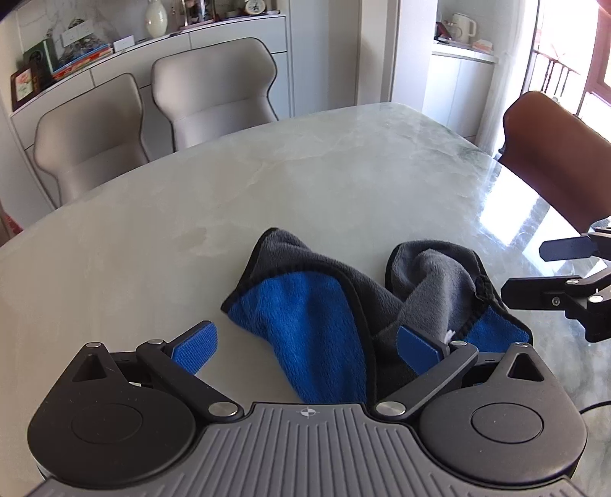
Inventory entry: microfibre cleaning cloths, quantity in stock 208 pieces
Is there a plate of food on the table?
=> No, there is no plate of food on the table.
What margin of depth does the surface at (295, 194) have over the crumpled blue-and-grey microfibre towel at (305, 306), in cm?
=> approx. 9.8 centimeters
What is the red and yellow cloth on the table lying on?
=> The cloth is actually blue and grey, and it is lying on a pale, glossy marble-look tabletop.
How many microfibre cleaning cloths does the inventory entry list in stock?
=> The entry lists 208 pieces in stock.
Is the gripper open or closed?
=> The gripper is open, with its two blue-padded fingers spread apart.
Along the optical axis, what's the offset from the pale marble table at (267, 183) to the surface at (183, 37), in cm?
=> approx. 40.5 centimeters
